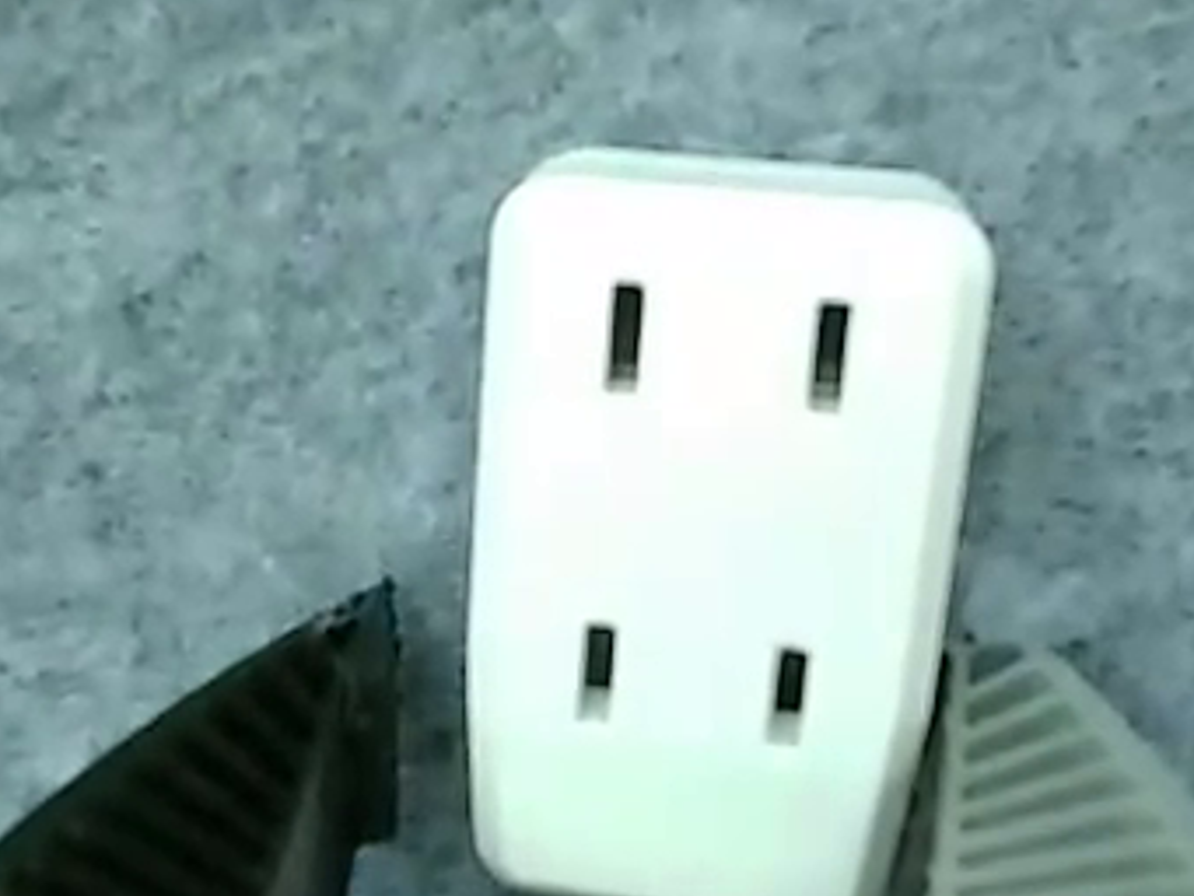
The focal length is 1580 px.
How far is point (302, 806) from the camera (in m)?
0.102
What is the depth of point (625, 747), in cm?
10.7
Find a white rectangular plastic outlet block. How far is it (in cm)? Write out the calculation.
Location: (730, 341)
Edges: (475, 543), (950, 581)
Apparent span = √((950 − 475)² + (581 − 543)²) = 477 px
Physical span ≈ 3.1 cm
Depth = focal length × physical span ÷ apparent span = 1580 × 3.1 ÷ 477 = 10.3 cm
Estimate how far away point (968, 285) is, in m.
0.097
